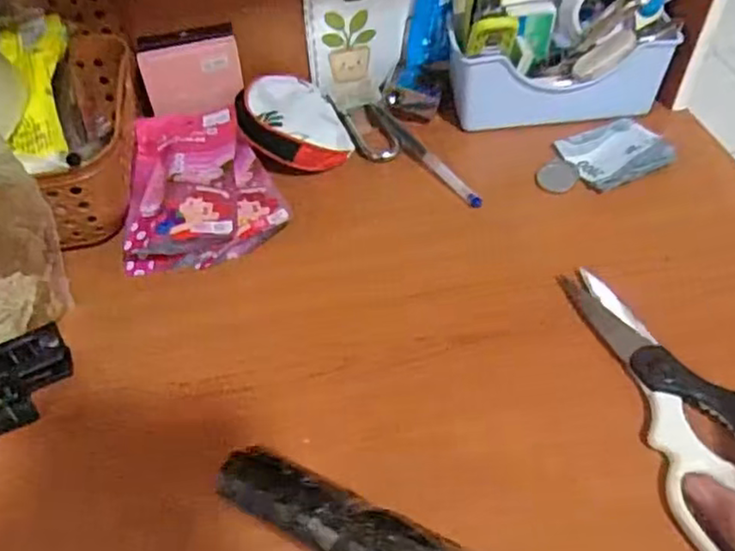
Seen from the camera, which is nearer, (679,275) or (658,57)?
(679,275)

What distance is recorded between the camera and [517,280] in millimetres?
432

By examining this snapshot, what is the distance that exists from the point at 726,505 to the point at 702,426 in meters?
0.05

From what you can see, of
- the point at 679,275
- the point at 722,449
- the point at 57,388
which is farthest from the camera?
the point at 679,275

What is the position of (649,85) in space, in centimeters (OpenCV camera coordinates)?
(21.2, -14.3, 51.5)

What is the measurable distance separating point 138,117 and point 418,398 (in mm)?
304

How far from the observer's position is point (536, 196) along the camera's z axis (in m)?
0.48

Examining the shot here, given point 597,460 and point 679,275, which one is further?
point 679,275

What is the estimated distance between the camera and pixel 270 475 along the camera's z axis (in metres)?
0.28

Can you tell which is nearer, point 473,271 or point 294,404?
point 294,404

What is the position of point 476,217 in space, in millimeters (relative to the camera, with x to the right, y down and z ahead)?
(76, -40, 471)

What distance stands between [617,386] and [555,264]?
9.5 centimetres

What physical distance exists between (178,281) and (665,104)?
1.302 ft

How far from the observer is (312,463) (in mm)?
352

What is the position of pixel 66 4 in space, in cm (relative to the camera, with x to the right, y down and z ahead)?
(-21.4, -19.3, 46.5)

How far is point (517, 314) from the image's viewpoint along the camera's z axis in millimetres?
415

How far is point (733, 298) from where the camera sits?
1.381ft

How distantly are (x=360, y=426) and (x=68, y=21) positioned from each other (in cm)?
35.4

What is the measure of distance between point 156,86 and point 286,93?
0.10 m

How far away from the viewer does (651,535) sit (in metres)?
0.34

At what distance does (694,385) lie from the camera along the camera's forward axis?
0.37 metres

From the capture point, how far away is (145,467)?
0.36 m

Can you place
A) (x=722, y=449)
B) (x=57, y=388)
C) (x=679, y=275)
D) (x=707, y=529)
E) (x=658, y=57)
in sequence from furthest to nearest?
(x=658, y=57) → (x=679, y=275) → (x=57, y=388) → (x=722, y=449) → (x=707, y=529)
